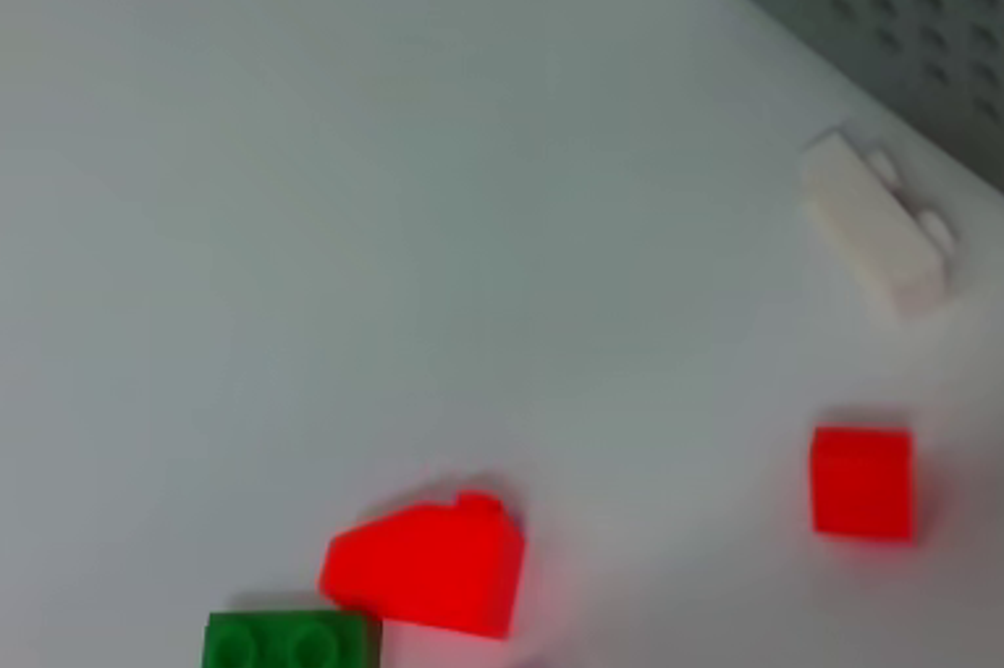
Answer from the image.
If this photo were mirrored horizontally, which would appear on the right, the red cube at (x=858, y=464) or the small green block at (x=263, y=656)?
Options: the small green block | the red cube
the small green block
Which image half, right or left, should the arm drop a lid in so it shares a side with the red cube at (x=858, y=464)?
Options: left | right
right
